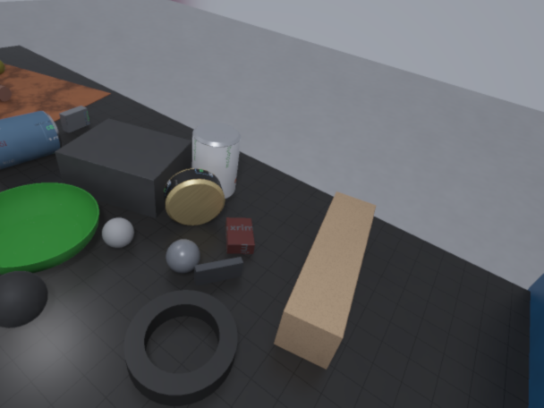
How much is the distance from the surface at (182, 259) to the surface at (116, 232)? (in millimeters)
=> 97 millimetres
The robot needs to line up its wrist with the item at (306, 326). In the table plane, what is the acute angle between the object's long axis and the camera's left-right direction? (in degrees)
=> 68°
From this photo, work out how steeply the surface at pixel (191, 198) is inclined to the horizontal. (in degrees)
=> 90°
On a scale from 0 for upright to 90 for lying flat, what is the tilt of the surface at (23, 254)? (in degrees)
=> 90°
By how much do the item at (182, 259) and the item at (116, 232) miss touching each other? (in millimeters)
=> 56 millimetres
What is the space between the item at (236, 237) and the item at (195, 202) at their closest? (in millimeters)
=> 13 millimetres
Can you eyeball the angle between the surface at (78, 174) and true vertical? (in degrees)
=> 0°
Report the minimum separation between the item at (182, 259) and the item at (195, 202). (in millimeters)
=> 52 millimetres
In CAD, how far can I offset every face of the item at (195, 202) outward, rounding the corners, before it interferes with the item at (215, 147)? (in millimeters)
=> 18 millimetres
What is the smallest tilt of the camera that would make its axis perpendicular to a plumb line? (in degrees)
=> 38°
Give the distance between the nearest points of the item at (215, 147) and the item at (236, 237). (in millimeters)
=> 59 millimetres
